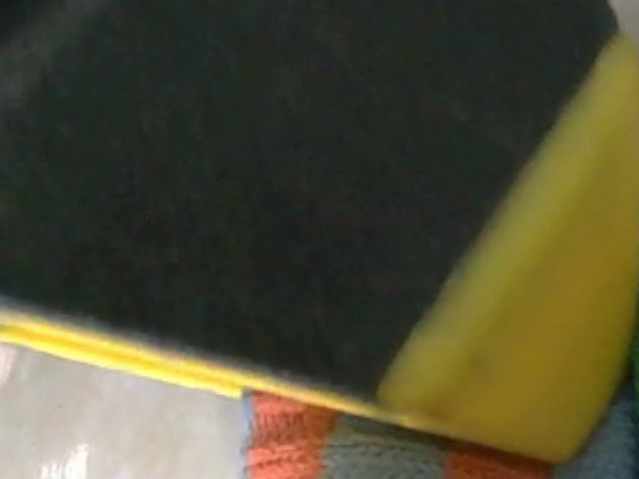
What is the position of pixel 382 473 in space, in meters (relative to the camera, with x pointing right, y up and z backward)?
(0.006, -0.022, -0.081)

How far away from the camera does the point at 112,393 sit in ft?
0.649

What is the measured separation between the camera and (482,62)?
0.218 feet

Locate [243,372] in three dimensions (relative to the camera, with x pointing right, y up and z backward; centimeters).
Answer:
(-0.5, -0.9, -6.0)

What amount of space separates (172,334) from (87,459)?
0.148m

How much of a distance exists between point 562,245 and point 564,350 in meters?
0.013

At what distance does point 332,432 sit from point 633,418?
3.4cm

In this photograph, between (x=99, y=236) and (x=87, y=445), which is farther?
(x=87, y=445)

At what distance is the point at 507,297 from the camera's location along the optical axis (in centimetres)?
6.6

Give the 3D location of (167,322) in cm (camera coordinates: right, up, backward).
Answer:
(-0.9, -0.5, -5.8)

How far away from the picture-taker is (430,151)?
0.065 meters

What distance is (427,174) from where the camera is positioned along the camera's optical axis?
0.212 feet

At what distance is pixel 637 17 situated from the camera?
0.461 ft

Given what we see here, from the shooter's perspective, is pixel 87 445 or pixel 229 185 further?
pixel 87 445

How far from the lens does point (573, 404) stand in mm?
83

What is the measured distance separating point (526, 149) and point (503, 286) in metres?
0.010

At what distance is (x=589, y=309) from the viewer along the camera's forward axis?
0.257 ft

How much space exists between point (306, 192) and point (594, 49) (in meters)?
0.026

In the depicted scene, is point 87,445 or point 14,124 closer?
point 14,124

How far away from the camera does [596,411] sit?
0.088 metres
